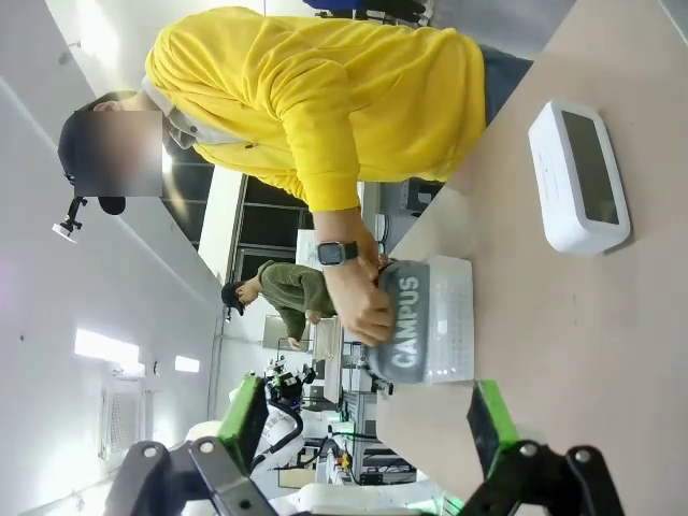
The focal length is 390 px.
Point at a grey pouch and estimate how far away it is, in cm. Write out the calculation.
Pixel: (398, 360)
Edge pixels: (394, 382), (405, 261)
Apparent size = √((405 - 394)² + (382 - 261)²) = 121 px
True size ≈ 20.1 cm
Distance from the camera = focal length × true size / apparent size = 390 × 20.1 / 121 = 64.8 cm
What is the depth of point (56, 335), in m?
1.774
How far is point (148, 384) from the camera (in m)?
2.996
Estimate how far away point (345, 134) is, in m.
0.565
